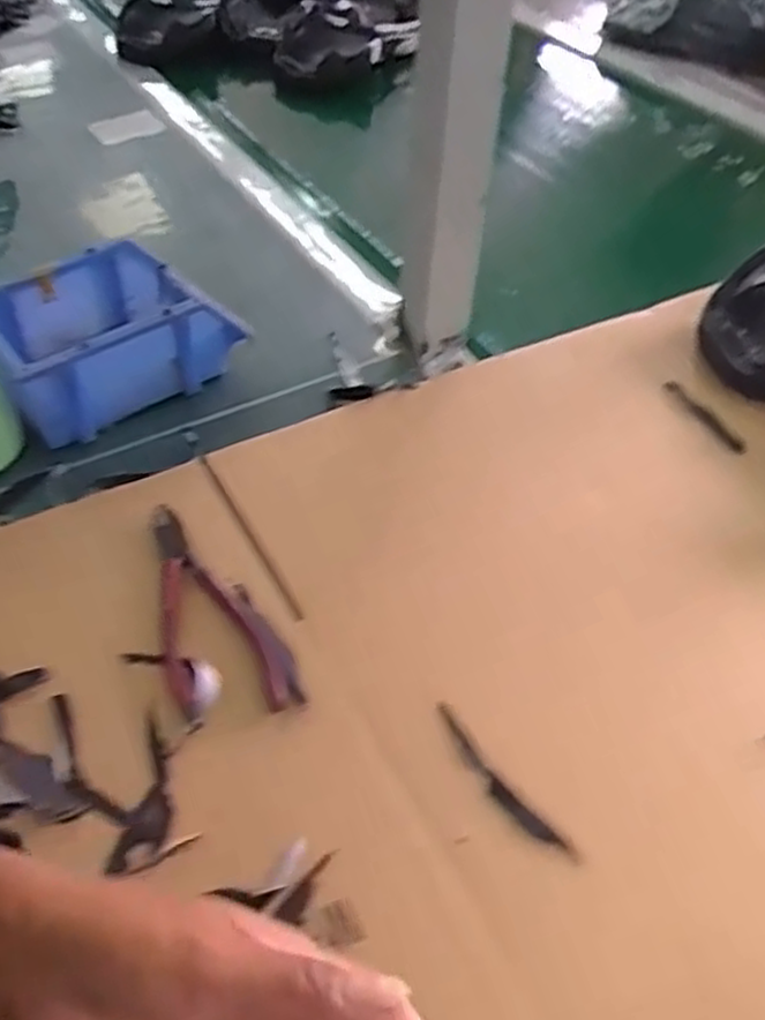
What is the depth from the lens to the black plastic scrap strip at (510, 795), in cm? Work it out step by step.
Opposite edges: (437, 704), (577, 859)
Actual size across the line of sight ~ 10.1 cm
Size in pixels = sqrt((577 - 437)**2 + (859 - 704)**2) = 209 px
Focal length ~ 860 px
Distance = focal length * actual size / size in pixels = 860 * 10.1 / 209 = 41.6 cm
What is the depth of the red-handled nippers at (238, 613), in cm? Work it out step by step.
Opposite edges: (157, 508), (304, 704)
Actual size across the line of sight ~ 14.0 cm
Size in pixels = sqrt((304 - 157)**2 + (704 - 508)**2) = 245 px
Distance = focal length * actual size / size in pixels = 860 * 14.0 / 245 = 49.1 cm
